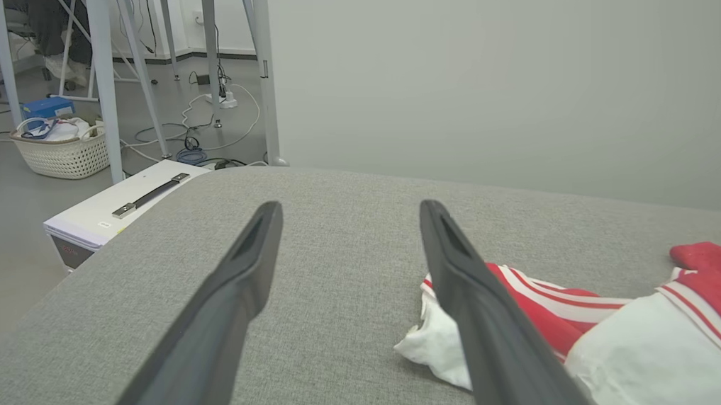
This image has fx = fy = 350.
> Which of the woven basket near [64, 151] and point [57, 229] is at the front, depth-wise? Reply in plain English.
In the depth comparison of the woven basket near [64, 151] and point [57, 229], the closer one is point [57, 229].
> Depth of point [554, 190] from the viewer? Reply in plain English.
The depth at point [554, 190] is 69.9 centimetres.
> Please determine whether point [556, 318] is closer to the camera than point [678, 272].
Yes
> Could you work out the distance between the woven basket near [64, 151] and point [57, 229]? Reply in plain English.
Measured point to point, the woven basket near [64, 151] and point [57, 229] are 59.5 centimetres apart.
> What depth does the camera see point [328, 305] at? Reply in plain English.
The camera is separated from point [328, 305] by 27.3 centimetres.
